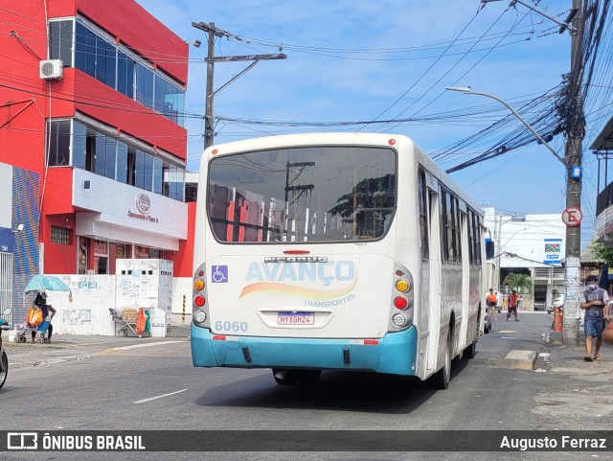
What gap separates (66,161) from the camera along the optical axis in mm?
27844

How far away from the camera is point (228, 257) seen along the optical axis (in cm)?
971

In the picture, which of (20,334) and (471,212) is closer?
(471,212)

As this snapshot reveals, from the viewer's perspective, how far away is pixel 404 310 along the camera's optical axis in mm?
9055

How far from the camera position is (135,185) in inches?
1303

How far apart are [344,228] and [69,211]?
20.1 meters

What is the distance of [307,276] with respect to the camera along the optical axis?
30.7 ft

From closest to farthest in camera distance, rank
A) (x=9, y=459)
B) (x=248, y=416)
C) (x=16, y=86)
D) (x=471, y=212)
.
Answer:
1. (x=9, y=459)
2. (x=248, y=416)
3. (x=471, y=212)
4. (x=16, y=86)

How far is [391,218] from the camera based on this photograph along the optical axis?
9.23 meters

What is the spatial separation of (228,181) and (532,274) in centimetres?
7386

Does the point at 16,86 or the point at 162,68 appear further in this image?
the point at 162,68

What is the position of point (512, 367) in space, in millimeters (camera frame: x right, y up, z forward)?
(4140, -2747, 15688)

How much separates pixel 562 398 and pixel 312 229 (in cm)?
470

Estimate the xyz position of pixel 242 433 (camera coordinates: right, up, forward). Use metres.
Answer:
(-0.66, -2.10, 8.09)

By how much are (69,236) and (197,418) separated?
848 inches

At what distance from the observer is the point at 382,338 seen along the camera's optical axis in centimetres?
904

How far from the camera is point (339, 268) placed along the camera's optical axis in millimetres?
9266

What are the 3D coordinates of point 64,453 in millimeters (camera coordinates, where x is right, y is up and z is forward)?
(-2198, -2028, 7109)

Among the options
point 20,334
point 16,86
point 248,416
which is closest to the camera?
point 248,416

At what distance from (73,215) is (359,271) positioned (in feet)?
72.0

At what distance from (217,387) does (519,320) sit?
36.3 metres

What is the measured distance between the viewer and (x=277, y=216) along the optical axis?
380 inches

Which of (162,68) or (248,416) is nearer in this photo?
(248,416)
